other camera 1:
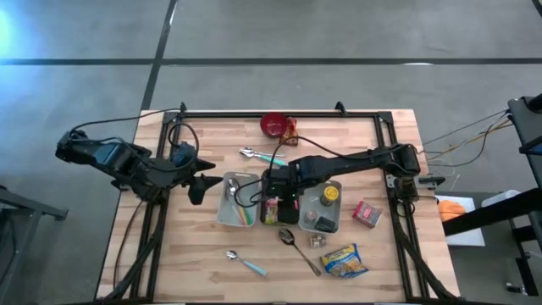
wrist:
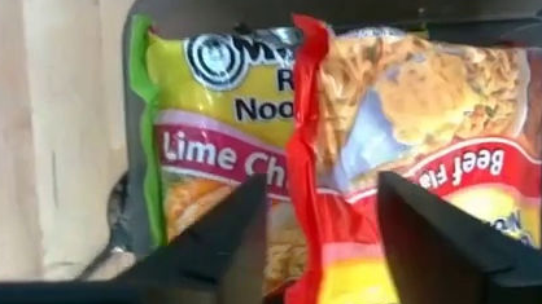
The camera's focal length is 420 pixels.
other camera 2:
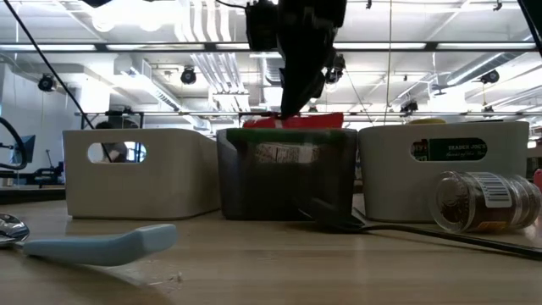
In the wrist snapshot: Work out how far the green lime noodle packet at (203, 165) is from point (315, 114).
0.045 m.
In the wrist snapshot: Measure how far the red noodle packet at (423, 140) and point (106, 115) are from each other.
0.173 m.
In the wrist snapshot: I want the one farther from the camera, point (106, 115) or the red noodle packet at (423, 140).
Point (106, 115).
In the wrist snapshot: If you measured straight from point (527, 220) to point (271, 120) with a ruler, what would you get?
0.108 m.
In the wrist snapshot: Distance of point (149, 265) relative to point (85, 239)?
0.203 m.
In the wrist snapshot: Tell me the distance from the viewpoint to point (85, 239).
0.245 m.
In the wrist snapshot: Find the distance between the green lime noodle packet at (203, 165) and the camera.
0.142 m.
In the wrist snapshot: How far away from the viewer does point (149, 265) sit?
0.064 m.
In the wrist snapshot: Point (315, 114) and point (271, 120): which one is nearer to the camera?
Point (315, 114).
